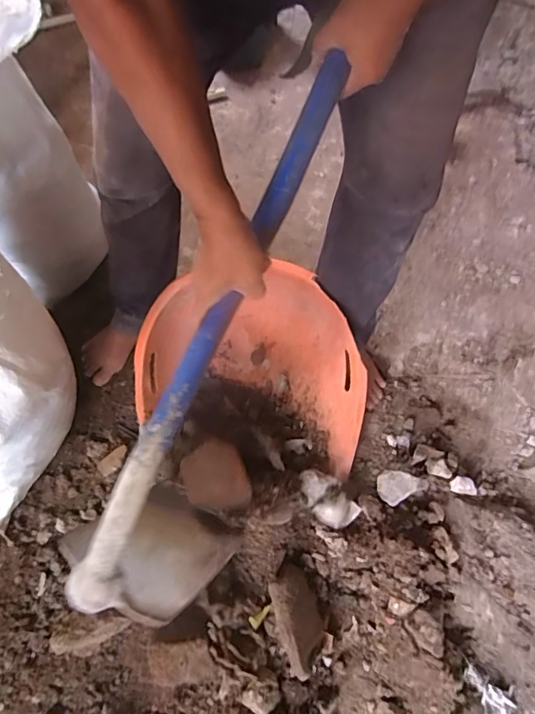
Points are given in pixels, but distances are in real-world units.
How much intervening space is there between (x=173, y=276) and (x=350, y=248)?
1.120 feet

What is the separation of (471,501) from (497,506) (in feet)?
0.137

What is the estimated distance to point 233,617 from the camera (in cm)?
70.7

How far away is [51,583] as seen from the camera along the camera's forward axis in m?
0.771

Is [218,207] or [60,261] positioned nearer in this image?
[218,207]

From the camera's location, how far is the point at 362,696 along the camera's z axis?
731mm

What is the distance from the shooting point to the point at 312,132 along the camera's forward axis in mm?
508

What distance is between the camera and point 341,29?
485mm

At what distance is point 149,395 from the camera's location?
2.966 feet

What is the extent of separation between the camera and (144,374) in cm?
89.9

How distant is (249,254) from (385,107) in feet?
0.862

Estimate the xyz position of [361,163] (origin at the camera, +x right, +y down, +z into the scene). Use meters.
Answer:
(0.121, -0.259, 0.633)

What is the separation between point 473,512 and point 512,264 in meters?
0.592

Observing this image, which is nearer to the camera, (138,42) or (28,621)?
(138,42)

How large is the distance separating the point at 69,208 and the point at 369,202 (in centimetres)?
56.3

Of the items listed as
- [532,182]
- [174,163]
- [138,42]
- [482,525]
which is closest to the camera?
[138,42]

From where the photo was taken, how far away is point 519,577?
2.683 ft

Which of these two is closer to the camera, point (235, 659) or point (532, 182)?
point (235, 659)

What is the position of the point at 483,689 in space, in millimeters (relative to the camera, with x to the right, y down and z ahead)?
(304, 476, 724)

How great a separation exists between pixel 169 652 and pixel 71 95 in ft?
4.632

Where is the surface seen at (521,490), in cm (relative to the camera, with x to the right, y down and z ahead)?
(46.6, 24.7, 94.0)

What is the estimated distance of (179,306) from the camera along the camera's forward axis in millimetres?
913

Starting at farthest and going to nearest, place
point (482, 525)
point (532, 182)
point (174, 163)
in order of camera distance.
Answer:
1. point (532, 182)
2. point (482, 525)
3. point (174, 163)
